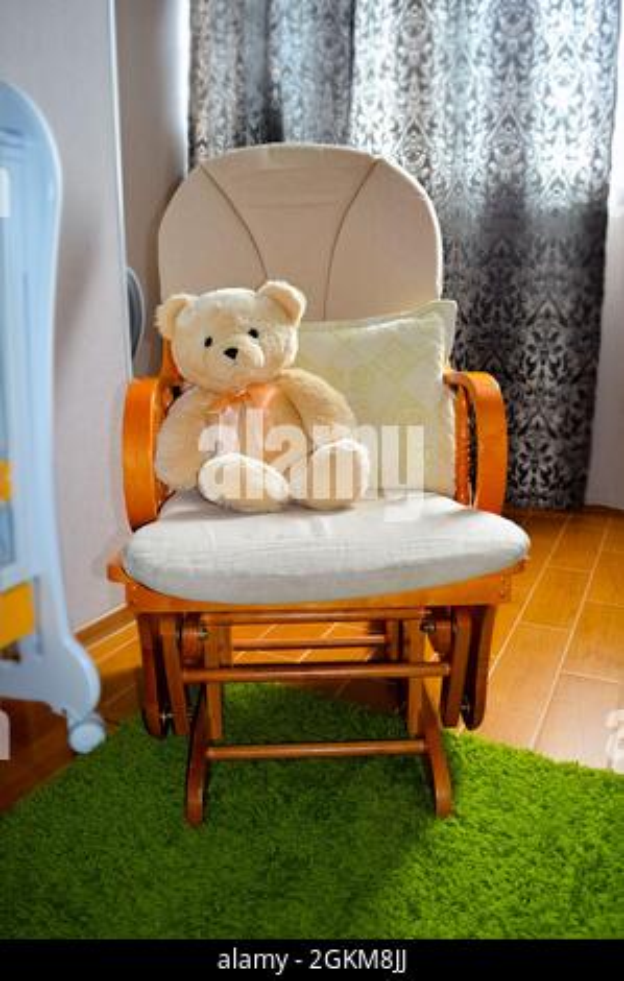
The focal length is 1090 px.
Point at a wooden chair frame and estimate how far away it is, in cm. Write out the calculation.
Pixel: (385, 616)
Edges: (142, 633), (510, 591)
Span in the image = √((510 - 142)² + (633 - 591)²) = 370 px
True span ≈ 52.4 cm
Depth = focal length · true span / span in the image = 1090 · 52.4 / 370 = 154.4 cm
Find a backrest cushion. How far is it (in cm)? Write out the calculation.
Pixel: (305, 230)
Edges: (163, 218), (439, 243)
Span in the image = √((439 - 163)² + (243 - 218)²) = 277 px
True span ≈ 47.5 cm
Depth = focal length · true span / span in the image = 1090 · 47.5 / 277 = 186.9 cm
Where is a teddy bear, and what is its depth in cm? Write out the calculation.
Pixel: (253, 408)
Edges: (190, 295), (314, 508)
Span in the image = √((314 - 190)² + (508 - 295)²) = 246 px
True span ≈ 37.2 cm
Depth = focal length · true span / span in the image = 1090 · 37.2 / 246 = 164.8 cm
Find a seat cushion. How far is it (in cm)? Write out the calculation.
Pixel: (316, 549)
Edges: (124, 558), (524, 541)
Span in the image = √((524 - 124)² + (558 - 541)²) = 400 px
True span ≈ 51.9 cm
Depth = focal length · true span / span in the image = 1090 · 51.9 / 400 = 141.4 cm
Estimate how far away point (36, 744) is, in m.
1.70
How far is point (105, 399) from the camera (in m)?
2.01
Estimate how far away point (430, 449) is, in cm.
169.3
